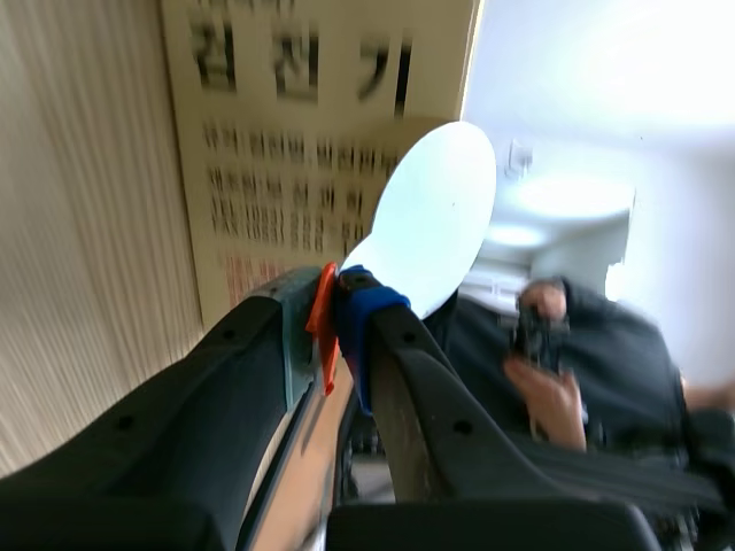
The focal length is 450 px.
estimated depth of the spoon at (431, 219):
154 mm
measured depth of point (47, 206):
121 mm
closer to viewer point (513, 210) vs point (583, 313):
point (583, 313)
closer: point (590, 409) or point (358, 199):
point (358, 199)
